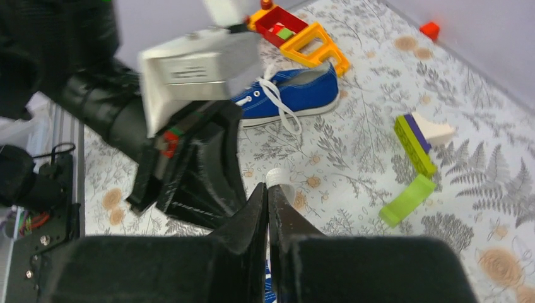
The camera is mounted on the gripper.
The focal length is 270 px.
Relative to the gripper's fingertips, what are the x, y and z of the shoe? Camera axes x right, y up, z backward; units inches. (1.7, 4.7, -11.8)
